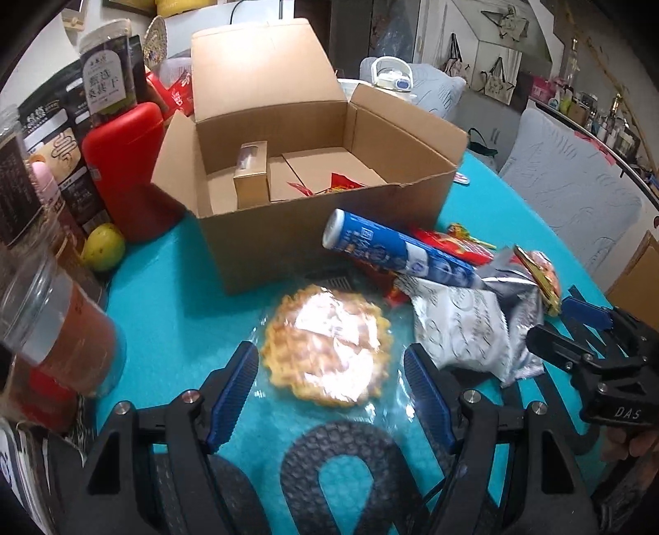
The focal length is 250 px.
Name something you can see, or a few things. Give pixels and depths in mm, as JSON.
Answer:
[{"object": "teal bubble-textured table cover", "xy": [173, 296], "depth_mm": 202}, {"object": "open brown cardboard box", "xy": [288, 165], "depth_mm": 340}]

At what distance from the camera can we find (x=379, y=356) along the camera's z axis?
0.16 metres

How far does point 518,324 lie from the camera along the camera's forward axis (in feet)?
0.52

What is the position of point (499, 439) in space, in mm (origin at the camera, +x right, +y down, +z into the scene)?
(59, 55, 58)

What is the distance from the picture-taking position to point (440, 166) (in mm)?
229

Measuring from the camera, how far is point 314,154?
1.196 ft

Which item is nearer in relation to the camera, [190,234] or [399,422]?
[399,422]

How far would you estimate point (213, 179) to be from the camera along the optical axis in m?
0.31

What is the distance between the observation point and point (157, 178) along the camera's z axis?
0.12 meters

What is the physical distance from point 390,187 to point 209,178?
27.0cm

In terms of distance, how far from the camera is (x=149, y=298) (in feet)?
0.65

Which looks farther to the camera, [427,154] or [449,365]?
[427,154]

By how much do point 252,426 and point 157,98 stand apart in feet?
1.30

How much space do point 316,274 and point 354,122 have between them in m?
0.27

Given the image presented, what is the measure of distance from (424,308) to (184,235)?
258 mm

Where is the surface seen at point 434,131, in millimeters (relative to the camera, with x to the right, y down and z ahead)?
(114, -159, 222)

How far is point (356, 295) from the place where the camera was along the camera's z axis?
0.18 meters

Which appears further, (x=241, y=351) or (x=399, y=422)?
(x=399, y=422)
